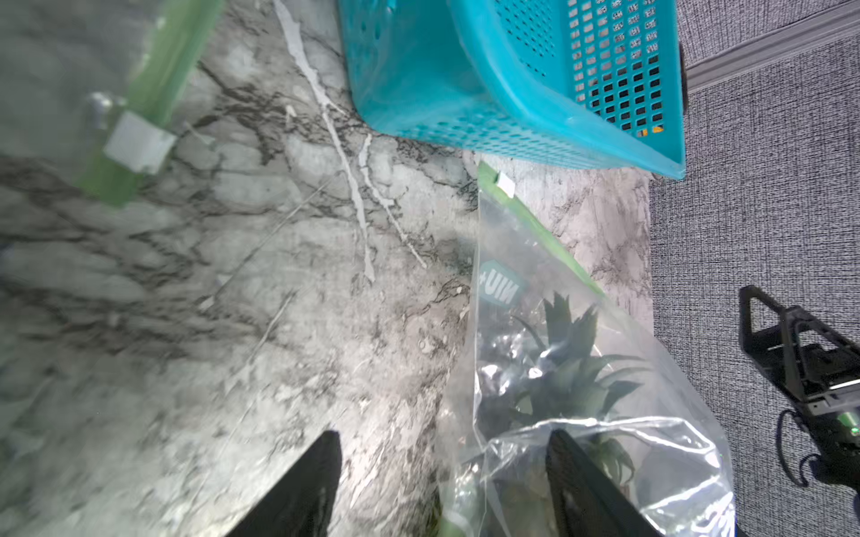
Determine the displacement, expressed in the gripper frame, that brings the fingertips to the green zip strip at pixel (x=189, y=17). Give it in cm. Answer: left: 7 / up: 11 / forward: 5
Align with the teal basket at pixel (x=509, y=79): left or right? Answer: right
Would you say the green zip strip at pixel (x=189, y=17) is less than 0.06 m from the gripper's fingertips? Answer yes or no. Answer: no
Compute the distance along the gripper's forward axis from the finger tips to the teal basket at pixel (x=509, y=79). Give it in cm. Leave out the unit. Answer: 3
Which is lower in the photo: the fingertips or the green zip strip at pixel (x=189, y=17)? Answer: the fingertips
